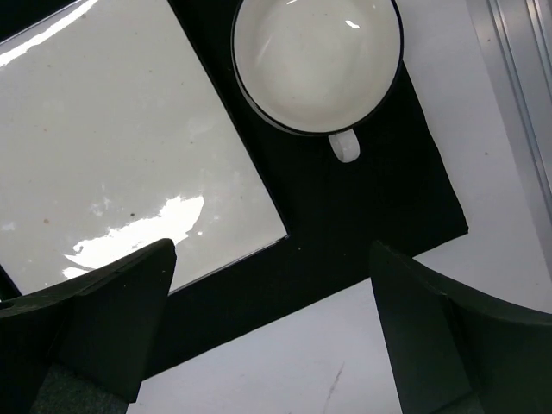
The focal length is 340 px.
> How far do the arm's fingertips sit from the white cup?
~6.4 inches
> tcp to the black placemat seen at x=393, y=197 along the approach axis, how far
~4.0 inches
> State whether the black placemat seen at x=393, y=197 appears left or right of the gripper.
right
